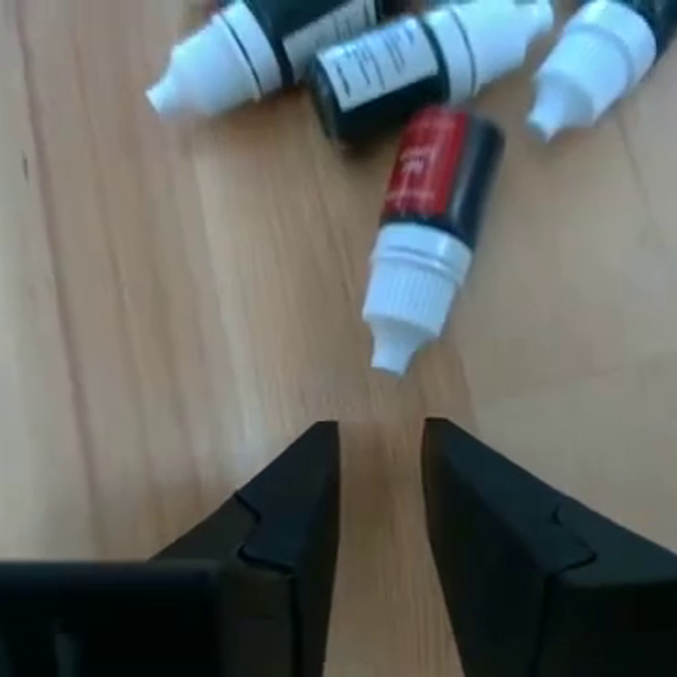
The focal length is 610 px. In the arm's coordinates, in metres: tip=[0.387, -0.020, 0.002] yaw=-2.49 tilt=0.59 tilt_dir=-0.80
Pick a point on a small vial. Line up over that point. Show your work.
Small vial: at (424, 62)
Spot straight below the gripper: (385, 453)
Error right in the picture ≈ 0.008 m
Error up in the picture ≈ 0.068 m
Picture right, in the arm's axes = (cos(yaw), sin(yaw)) = (cos(-2.49), sin(-2.49)) = (-0.795, -0.606)
Picture up, in the arm's axes = (-sin(yaw), cos(yaw)) = (0.606, -0.795)
Move = error right × picture right + error up × picture up = 0.008 × (-0.795, -0.606) + 0.068 × (0.606, -0.795) = (0.035, -0.059) m
Target = tip + move = (0.387, -0.020) + (0.035, -0.059) = (0.422, -0.079) m
Distance to move = √(0.035² + (-0.059)²) = 0.069 m
Lined up to begin with (within 0.02 m)? 0.069 ≥ 0.02, so no
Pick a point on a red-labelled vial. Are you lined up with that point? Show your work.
Red-labelled vial: at (452, 141)
Spot straight below the gripper: (385, 453)
Error right in the picture ≈ 0.013 m
Error up in the picture ≈ 0.053 m
Picture right, in the arm's axes = (cos(yaw), sin(yaw)) = (cos(-2.49), sin(-2.49)) = (-0.795, -0.606)
Picture up, in the arm's axes = (-sin(yaw), cos(yaw)) = (0.606, -0.795)
Move = error right × picture right + error up × picture up = 0.013 × (-0.795, -0.606) + 0.053 × (0.606, -0.795) = (0.022, -0.050) m
Target = tip + move = (0.387, -0.020) + (0.022, -0.050) = (0.409, -0.070) m
Distance to move = √(0.022² + (-0.050)²) = 0.055 m
Lined up (within 0.02 m)? 0.055 ≥ 0.02, so no
